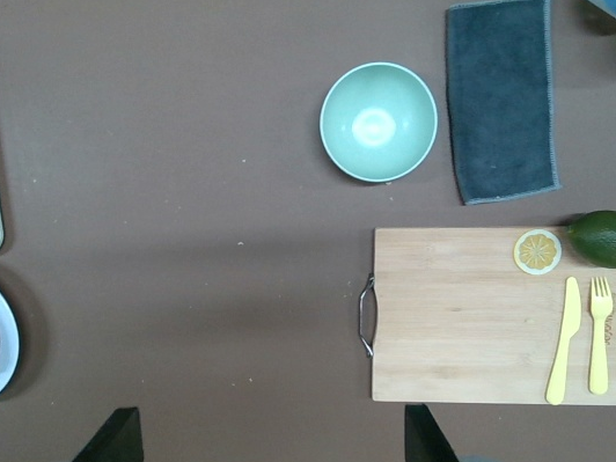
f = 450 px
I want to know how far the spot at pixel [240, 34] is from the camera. About 566 mm.
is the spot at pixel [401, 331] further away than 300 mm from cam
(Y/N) Y
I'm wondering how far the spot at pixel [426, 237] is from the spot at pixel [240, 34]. 347 mm
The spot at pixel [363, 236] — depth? Roughly 588 mm from the viewpoint.
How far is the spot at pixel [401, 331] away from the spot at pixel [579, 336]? About 232 mm, straight-line.
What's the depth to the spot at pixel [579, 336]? Maybe 579 mm.
